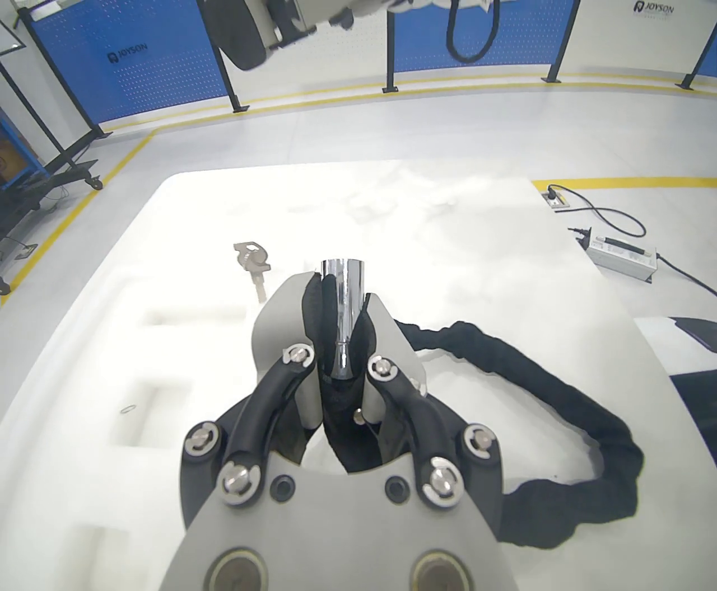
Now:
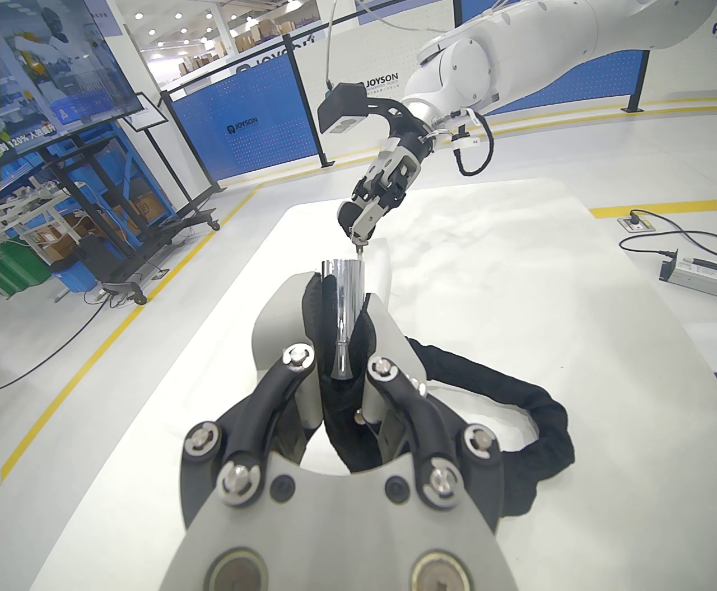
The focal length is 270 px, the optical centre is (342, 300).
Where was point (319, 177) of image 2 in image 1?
[231, 125]
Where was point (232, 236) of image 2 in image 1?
[119, 197]
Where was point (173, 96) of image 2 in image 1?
[36, 15]
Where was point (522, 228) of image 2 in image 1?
[481, 228]
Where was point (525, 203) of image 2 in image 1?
[480, 191]
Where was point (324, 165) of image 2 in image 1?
[236, 110]
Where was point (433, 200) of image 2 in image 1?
[368, 178]
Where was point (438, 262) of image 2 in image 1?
[380, 280]
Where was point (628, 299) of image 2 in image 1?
[616, 345]
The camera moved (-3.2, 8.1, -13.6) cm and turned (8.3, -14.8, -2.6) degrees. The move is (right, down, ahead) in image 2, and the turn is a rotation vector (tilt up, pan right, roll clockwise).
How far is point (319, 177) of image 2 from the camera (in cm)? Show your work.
In image 1: (231, 125)
Lens distortion: small
Without the rotation = (231, 125) rotated by (-8.3, 14.8, 2.6) degrees = (317, 182)
Parallax in y = 182 − 177 = 5 px, too small to triangulate
Estimated depth ≈ 277.1 cm
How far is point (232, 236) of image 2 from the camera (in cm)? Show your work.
In image 1: (119, 197)
Lens distortion: too large to triangulate
Estimated depth ≈ 225.3 cm
